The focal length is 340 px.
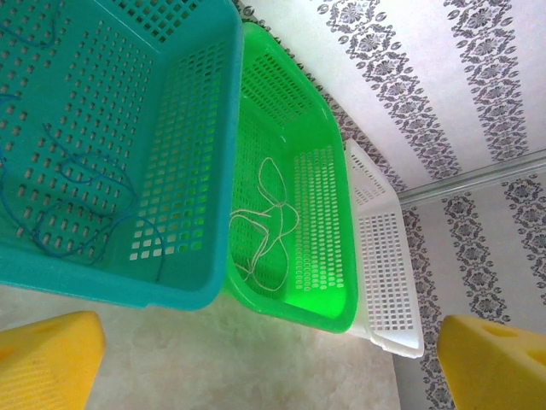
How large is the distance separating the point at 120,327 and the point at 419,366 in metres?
0.74

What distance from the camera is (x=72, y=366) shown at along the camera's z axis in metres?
0.08

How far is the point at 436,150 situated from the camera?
73.8cm

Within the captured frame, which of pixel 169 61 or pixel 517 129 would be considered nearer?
pixel 169 61

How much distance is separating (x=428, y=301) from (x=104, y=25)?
2.770ft

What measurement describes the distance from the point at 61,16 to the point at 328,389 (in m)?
0.58

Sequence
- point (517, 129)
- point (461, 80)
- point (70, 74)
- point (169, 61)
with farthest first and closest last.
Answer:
point (517, 129), point (461, 80), point (169, 61), point (70, 74)

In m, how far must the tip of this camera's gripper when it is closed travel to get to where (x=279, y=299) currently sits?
0.39

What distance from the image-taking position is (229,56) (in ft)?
1.17

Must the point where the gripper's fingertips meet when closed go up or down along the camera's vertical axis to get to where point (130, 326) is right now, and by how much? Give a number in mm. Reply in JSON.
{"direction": "down", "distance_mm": 70}

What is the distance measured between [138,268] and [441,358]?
24.6 centimetres

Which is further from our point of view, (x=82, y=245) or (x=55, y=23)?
(x=55, y=23)

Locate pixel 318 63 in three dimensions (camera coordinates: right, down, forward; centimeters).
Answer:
(7.9, -22.3, 51.7)

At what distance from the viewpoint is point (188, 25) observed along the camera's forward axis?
38.9 cm

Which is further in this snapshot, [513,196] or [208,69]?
[513,196]

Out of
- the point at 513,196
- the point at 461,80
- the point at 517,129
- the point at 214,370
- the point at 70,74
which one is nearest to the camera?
the point at 70,74

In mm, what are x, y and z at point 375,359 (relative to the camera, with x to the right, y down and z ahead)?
(221, 307, 678)

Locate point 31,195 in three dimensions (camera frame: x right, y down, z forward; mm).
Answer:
(-182, -10, 256)

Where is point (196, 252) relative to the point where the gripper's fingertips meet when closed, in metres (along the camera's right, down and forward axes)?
(-0.056, 0.001, 0.169)

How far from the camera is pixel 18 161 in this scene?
0.26m

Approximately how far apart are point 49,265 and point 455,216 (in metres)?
0.89

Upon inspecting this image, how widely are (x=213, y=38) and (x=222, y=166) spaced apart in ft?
0.62

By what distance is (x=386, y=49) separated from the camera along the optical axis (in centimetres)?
49.7

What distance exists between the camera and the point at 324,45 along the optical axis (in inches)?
19.22

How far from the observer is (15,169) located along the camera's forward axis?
252mm

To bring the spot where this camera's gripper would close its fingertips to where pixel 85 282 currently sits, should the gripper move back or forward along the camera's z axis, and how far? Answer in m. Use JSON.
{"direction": "forward", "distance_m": 0.080}

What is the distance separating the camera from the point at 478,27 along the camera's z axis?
0.47 metres
